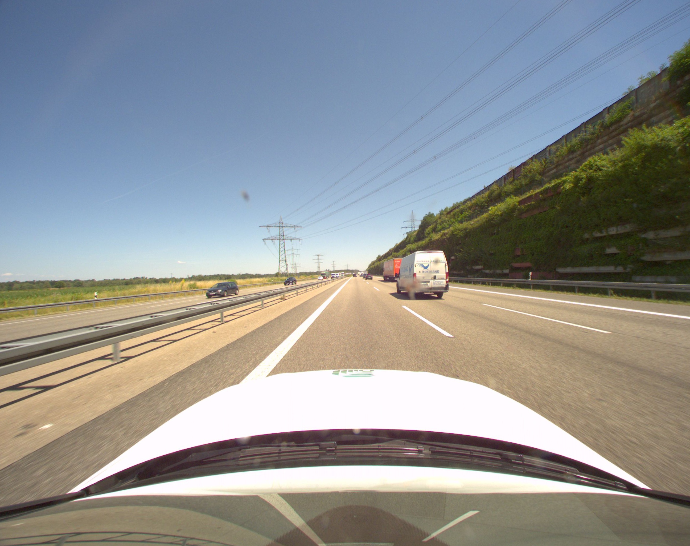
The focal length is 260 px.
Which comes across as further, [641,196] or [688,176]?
[641,196]

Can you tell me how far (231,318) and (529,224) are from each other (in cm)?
2734

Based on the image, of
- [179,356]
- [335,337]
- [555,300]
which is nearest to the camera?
[179,356]

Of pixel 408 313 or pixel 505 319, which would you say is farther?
pixel 408 313

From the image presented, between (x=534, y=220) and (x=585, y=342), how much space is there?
2352 centimetres

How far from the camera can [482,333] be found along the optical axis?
6.40m

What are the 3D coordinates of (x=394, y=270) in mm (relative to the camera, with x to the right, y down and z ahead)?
(7473, -107, 43527)

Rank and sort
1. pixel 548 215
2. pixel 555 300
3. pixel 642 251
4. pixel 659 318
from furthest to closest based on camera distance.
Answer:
pixel 548 215 > pixel 642 251 > pixel 555 300 > pixel 659 318

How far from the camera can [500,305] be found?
11.3 metres

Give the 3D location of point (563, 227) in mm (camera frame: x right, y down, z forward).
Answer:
(17183, -3505, 20771)

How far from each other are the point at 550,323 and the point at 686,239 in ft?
43.0

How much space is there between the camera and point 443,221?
66501 mm

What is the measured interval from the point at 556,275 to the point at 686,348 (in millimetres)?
19403

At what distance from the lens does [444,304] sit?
1255cm

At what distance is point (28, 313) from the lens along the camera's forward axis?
19.4 metres

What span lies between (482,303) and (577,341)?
7.07 m

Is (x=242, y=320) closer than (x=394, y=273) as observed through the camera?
Yes

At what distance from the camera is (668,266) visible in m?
13.9

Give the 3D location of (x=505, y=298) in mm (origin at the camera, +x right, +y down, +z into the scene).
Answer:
(8519, 1446, 14163)

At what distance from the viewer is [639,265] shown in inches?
590

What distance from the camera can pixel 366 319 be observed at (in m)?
8.63

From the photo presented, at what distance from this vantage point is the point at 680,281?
1282 centimetres

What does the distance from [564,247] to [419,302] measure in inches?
617
